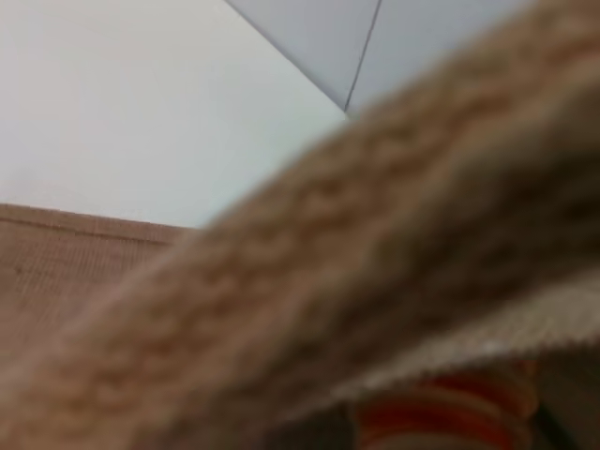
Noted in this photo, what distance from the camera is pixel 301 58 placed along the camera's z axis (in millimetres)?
379

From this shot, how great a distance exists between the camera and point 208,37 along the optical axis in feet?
1.174

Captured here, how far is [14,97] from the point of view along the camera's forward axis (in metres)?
0.333

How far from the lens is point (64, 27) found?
1.124ft

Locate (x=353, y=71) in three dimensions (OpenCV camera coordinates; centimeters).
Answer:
(3.1, -10.0, 36.9)

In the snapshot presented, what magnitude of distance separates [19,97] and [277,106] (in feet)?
0.498

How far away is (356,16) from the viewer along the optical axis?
0.350m

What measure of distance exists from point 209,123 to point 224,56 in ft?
0.144

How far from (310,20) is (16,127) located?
0.189 metres

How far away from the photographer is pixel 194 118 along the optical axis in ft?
1.157

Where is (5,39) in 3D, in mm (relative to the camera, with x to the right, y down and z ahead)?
(-176, -109, 335)

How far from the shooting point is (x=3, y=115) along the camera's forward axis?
0.331 meters

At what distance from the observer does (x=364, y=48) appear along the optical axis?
0.357 meters

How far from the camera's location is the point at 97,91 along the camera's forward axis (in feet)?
1.125

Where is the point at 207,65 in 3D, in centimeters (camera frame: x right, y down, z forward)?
(-6.2, -10.1, 35.6)
